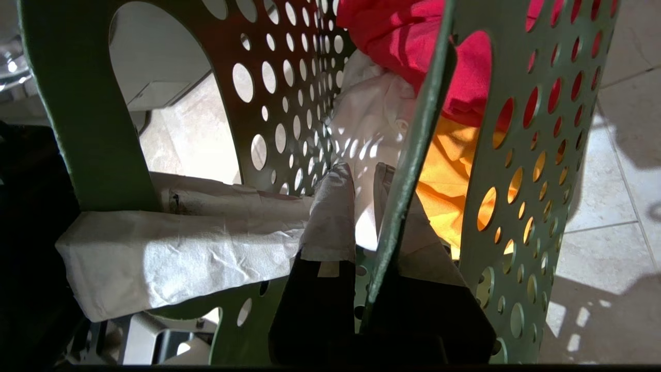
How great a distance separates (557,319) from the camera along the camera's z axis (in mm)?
511

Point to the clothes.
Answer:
(409, 97)
